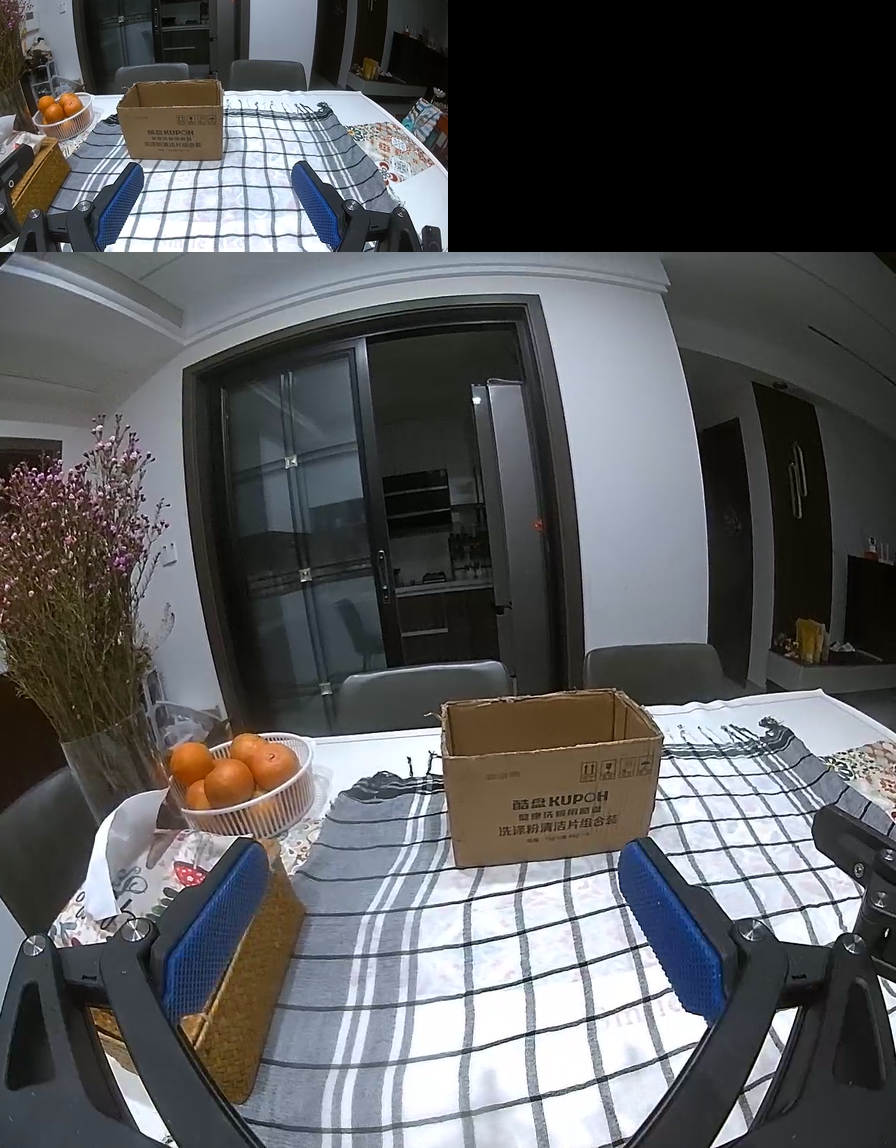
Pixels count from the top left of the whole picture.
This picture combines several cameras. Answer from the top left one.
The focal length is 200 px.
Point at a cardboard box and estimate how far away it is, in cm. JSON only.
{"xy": [173, 121], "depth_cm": 40.5}
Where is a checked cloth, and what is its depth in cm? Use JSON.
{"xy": [246, 208], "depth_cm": 34.2}
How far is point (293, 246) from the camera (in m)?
0.26
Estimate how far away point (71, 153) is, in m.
0.47
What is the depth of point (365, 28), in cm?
207.9
